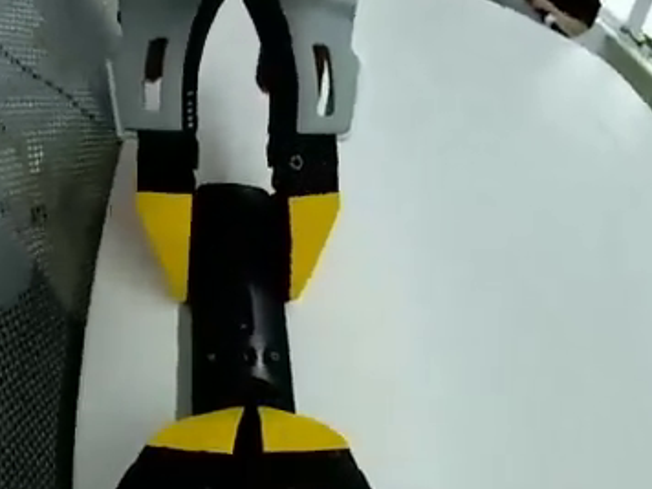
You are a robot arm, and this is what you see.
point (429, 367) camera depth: 6.8 inches
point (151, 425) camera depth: 4.9 inches
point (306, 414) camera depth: 5.8 inches
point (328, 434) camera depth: 3.6 inches
